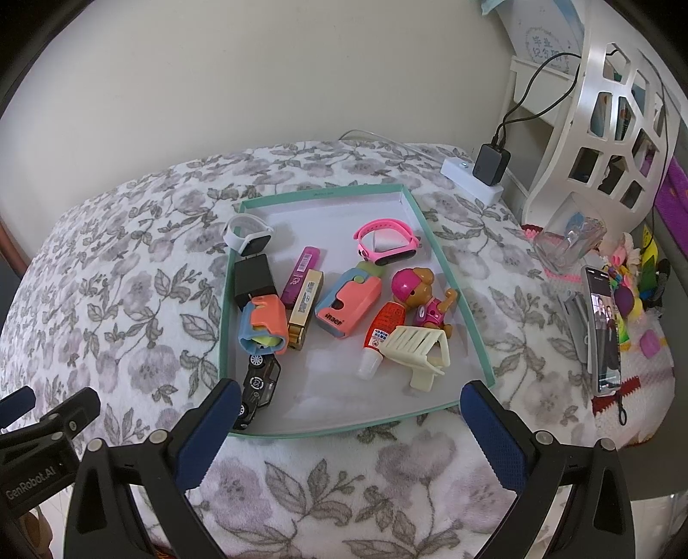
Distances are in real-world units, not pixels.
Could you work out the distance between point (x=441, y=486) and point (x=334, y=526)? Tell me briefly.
Approximately 95 millimetres.
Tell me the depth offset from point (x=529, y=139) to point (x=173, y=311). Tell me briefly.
About -209 millimetres.
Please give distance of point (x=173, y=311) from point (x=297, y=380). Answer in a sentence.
My estimate is 177 millimetres.
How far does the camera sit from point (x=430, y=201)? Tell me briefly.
Estimated at 377 millimetres.
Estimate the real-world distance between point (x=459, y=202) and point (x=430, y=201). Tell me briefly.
About 53 millimetres apart.
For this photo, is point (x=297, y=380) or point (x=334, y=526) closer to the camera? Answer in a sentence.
Point (x=334, y=526) sits closer.
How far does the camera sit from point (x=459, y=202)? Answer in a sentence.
The camera is 380 millimetres from point (x=459, y=202).
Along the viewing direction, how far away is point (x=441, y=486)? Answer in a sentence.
The camera is 175 millimetres from point (x=441, y=486).
